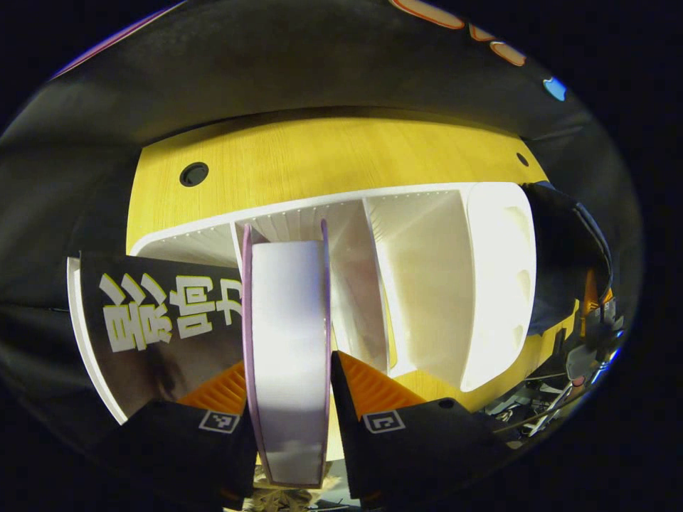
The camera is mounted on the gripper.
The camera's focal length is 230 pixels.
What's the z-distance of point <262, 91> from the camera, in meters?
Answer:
0.207
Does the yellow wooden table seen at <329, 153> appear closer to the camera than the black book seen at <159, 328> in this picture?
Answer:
no
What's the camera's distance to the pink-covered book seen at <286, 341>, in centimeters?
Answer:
8.3
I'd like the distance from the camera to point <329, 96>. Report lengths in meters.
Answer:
0.255
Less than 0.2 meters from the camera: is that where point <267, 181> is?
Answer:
no
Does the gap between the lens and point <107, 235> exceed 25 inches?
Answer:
no
